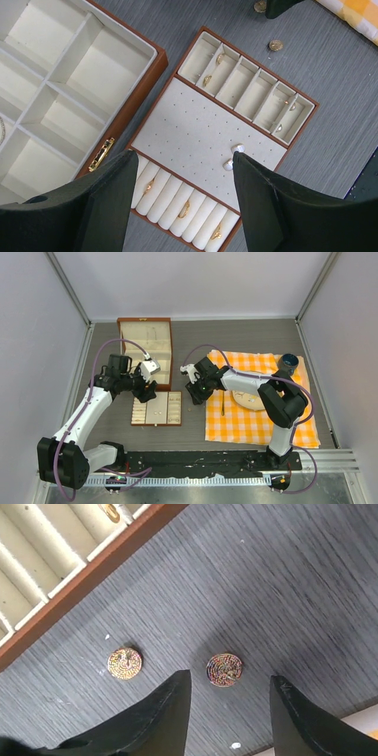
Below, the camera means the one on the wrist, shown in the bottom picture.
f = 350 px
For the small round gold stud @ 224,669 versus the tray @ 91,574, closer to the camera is the tray.
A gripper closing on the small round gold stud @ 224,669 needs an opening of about 1.6 centimetres.
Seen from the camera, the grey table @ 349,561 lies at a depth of 12.7 centimetres.
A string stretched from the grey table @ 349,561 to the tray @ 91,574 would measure 9.6 centimetres.
